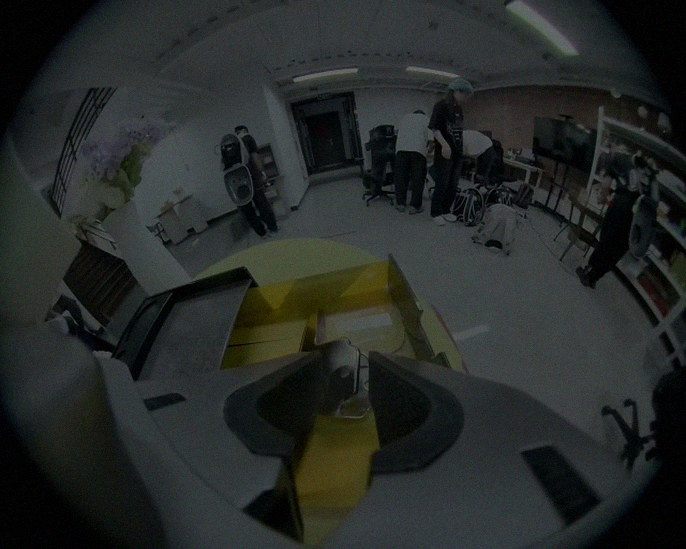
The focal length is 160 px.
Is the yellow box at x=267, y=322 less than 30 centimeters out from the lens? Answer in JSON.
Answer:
{"result": true}
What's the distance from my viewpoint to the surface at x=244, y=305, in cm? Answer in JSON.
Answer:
{"result_cm": 20}
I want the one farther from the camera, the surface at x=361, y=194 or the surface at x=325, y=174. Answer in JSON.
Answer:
{"result": "surface at x=325, y=174"}
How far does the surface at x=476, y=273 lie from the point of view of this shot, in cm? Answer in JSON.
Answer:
{"result_cm": 112}
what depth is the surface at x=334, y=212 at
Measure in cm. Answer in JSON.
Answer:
{"result_cm": 251}
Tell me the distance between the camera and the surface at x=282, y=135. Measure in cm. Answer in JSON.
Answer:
{"result_cm": 244}
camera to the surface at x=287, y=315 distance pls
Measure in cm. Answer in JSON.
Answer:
{"result_cm": 20}
